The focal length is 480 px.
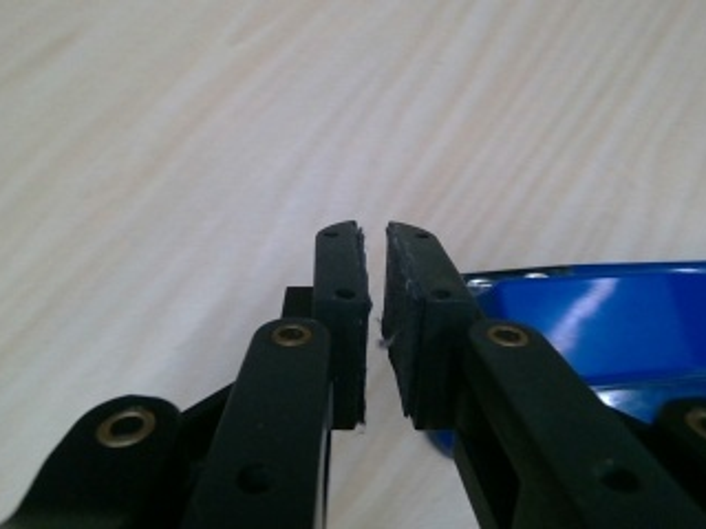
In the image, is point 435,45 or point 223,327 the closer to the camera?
point 223,327

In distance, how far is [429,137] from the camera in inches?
7.34

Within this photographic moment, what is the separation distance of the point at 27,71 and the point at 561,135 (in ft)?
0.711

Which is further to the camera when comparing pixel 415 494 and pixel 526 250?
pixel 526 250

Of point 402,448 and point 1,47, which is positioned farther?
point 1,47

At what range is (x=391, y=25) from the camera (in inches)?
8.02

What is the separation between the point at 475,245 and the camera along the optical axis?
0.173 m

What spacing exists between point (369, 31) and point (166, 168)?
102 mm

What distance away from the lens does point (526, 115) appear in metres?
0.191

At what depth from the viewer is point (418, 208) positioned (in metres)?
0.177

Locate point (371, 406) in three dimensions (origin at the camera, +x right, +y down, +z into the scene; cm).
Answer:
(0.6, 4.6, 15.5)

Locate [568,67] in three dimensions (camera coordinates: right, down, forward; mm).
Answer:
(88, -81, 198)

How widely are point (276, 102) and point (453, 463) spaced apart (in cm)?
14.7

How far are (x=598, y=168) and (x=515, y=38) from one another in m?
0.067

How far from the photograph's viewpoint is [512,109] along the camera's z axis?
0.192 metres

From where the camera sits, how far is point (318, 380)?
0.216 feet

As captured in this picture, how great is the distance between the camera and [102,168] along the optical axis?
179 millimetres

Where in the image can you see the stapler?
[645,320]
